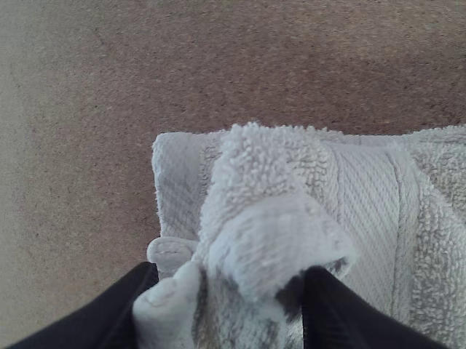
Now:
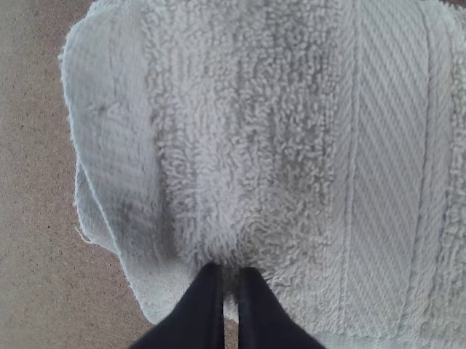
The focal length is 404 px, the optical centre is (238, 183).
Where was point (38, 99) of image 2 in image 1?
[47, 213]
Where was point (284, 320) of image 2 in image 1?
on the gripper
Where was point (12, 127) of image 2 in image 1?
[27, 234]
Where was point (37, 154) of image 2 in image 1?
[52, 260]
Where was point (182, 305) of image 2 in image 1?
on the gripper
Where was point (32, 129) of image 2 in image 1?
[45, 239]
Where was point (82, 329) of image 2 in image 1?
out of view
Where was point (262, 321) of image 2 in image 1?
on the gripper
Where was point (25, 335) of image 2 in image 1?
out of view
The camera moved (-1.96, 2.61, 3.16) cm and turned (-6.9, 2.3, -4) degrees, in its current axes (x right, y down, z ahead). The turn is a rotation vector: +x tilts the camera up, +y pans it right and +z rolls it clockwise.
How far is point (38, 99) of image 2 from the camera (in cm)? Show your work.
Same point in image 1: (47, 213)
Lens distortion: too large to triangulate
Depth by eye ≈ 16.7 cm
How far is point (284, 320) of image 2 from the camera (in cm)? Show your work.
Same point in image 1: it moves with the camera, so can't triangulate
Depth by eye ≈ 6.2 cm
